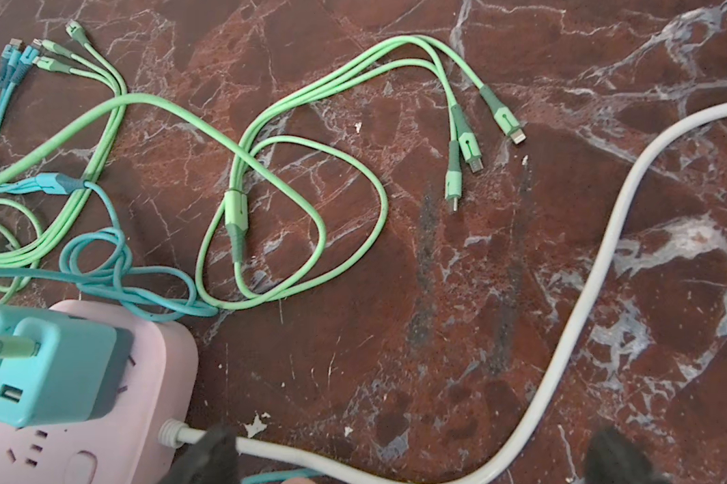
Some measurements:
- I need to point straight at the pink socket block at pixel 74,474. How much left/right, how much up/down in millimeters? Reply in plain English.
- 160 millimeters to the left and 134 millimeters down in the tool frame.
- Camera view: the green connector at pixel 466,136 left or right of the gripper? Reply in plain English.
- Right, no doubt.
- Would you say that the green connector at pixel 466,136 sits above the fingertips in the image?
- Yes.
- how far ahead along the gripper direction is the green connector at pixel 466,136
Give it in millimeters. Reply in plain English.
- The green connector at pixel 466,136 is 180 millimeters ahead.
